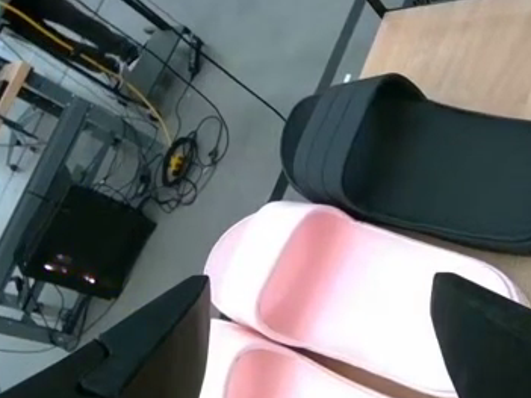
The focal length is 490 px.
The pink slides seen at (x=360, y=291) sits 19.8 cm from the gripper's fingertips.
